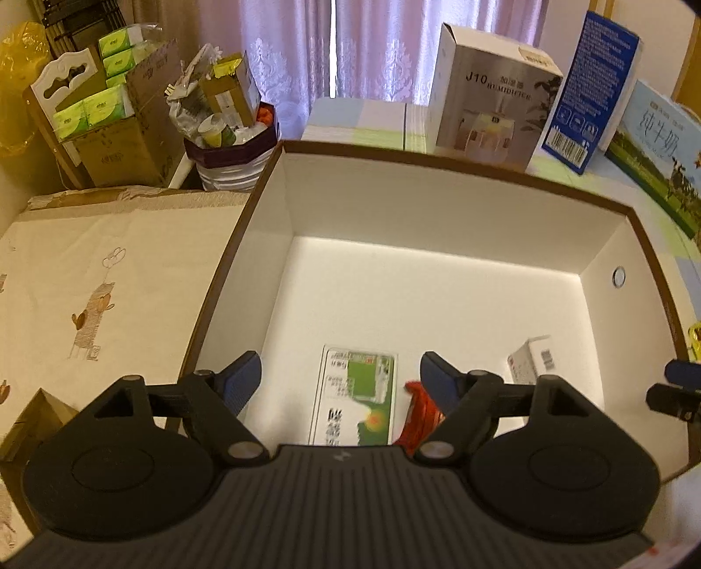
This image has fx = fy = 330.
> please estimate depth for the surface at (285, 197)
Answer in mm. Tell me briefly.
Around 271 mm.
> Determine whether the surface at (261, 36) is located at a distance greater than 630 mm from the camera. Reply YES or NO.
YES
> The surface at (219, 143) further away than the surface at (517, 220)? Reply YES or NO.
YES
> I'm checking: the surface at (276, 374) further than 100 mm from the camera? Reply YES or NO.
YES
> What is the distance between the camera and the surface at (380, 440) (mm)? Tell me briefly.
The surface at (380, 440) sits about 192 mm away.
